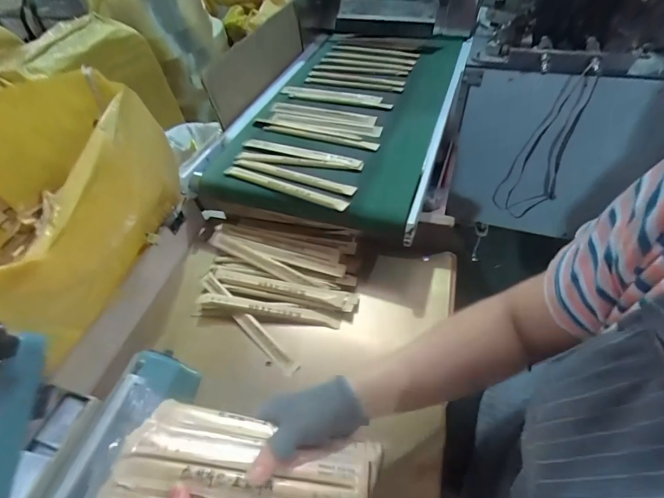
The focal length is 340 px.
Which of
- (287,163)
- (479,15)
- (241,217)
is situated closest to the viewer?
(287,163)

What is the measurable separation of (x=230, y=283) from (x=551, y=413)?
47.9cm

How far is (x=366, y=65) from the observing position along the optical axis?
2.688 ft

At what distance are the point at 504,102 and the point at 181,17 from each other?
1130 millimetres

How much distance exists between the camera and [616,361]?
21.6 cm

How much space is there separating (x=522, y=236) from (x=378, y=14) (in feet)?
2.601

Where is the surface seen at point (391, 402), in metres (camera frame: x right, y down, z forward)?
(0.063, 0.161, 0.361)

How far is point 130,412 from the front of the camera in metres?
0.370

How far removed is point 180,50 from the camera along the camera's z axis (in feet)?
4.478

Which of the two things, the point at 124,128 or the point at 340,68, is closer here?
the point at 124,128

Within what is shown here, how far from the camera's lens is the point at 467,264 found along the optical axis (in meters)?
1.189

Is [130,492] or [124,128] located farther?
[124,128]

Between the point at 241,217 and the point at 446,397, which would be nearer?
the point at 446,397

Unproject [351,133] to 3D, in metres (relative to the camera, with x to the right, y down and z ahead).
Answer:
(0.038, -0.219, 0.653)

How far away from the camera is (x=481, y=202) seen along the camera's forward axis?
1055 millimetres

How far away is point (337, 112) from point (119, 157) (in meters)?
0.412

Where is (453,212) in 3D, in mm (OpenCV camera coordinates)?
(383, -114, 1079)

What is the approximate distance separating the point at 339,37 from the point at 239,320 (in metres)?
0.792

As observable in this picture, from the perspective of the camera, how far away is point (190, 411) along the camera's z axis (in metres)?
0.358

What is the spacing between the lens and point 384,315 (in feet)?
1.809

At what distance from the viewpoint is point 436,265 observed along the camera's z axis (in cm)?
59.9

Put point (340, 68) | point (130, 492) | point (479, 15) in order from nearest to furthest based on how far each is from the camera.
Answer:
1. point (130, 492)
2. point (340, 68)
3. point (479, 15)

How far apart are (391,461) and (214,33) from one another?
1617mm
